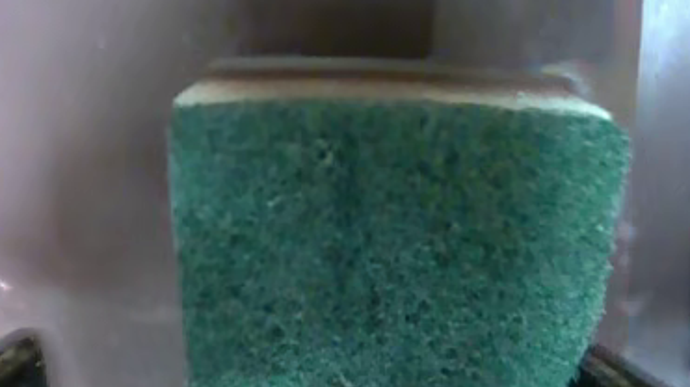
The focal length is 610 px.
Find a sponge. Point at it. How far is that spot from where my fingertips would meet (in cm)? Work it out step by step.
Where the fingertips would meet: at (294, 364), depth ≈ 9.5 cm
Sponge: at (398, 200), depth ≈ 7.1 cm
Ahead = object depth − fingertip depth = 7.1 − 9.5 = -2.4 cm
Right of the fingertips ≈ 1.2 cm
Down from the fingertips ≈ -2.8 cm
Straight-line distance = √(ahead² + right² + down²) = √((-2.4)² + 1.2² + (-2.8)²) = 3.9 cm
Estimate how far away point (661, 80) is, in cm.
9.6
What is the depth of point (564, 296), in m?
0.07
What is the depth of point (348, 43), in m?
0.10
